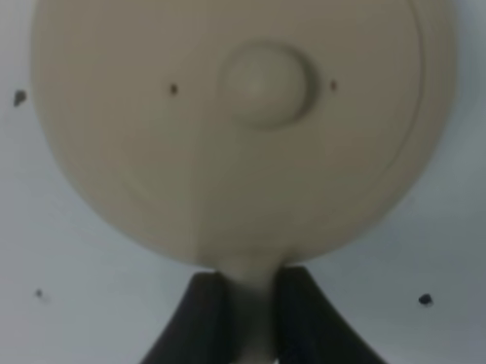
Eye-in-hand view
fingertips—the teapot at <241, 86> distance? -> Something like 0.055 meters.
